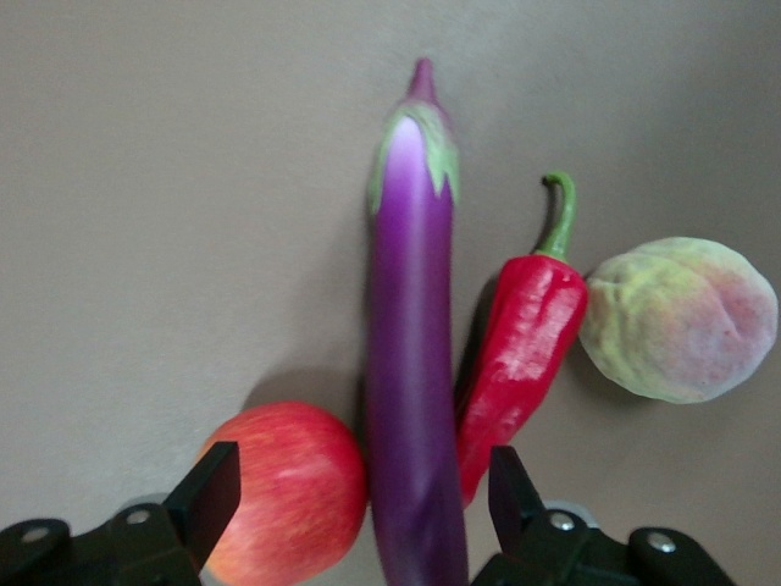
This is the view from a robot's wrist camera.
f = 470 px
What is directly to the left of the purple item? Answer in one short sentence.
A red apple is directly to its left, near the bottom of the photo.
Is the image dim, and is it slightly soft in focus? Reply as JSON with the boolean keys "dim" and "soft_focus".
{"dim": true, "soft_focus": true}
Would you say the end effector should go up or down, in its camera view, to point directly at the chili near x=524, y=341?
Go up.
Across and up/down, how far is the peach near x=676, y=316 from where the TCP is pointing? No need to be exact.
5 inches to the right and 2 inches up to line up with the peach near x=676, y=316.
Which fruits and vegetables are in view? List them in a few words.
Apple, eggplant, red chili, peach
